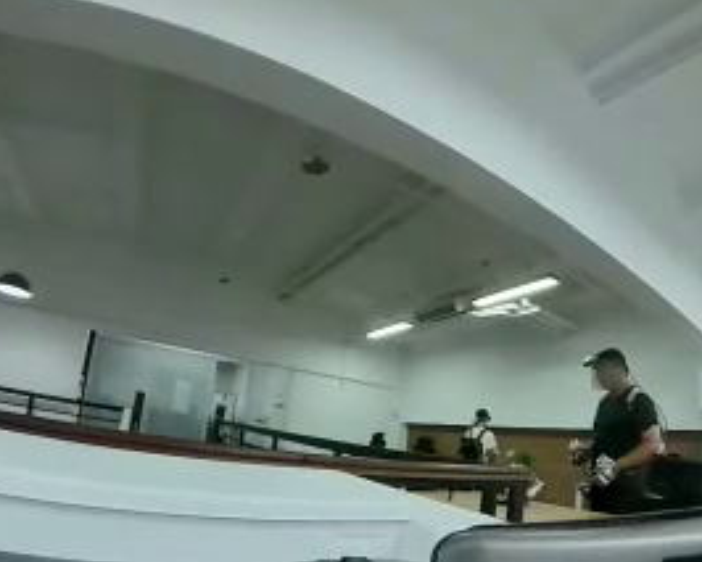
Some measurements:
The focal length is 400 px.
Q: Find the distance between the microwave near <138, 492> and the camera. Give it in feet.
A: 0.6
Q: How distant is the spot at <510, 375> from the spot at <600, 251> in feet?
A: 12.1
Q: By how much does the camera's distance to the spot at <215, 246> exceed its distance to the spot at <600, 251> in feet?
A: 11.2
Q: Compute the depth of the spot at <246, 270> in camera coordinates. Give it in feet.
A: 19.6
Q: What is the distance between the camera and the spot at <428, 259> in feet?
A: 16.6
